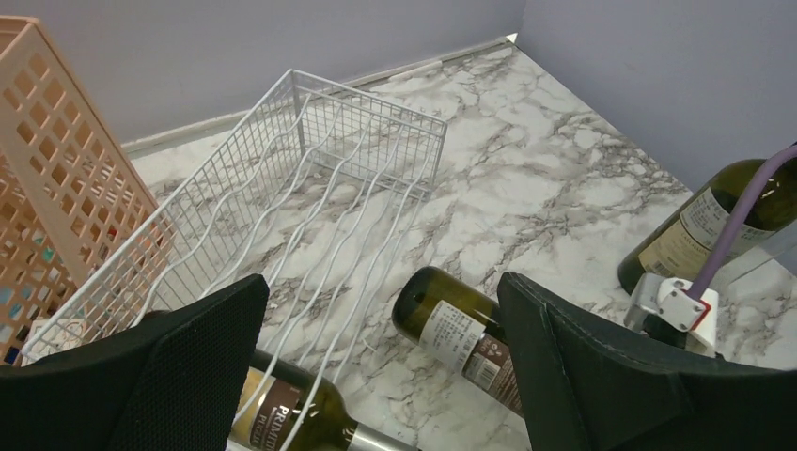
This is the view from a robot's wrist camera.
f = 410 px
### How much reach is still needed along the approach axis to get level with the bottle at [446, 317]?
0.088 metres

### I'm aiming for the bottle at [446, 317]: left or right from here?
right

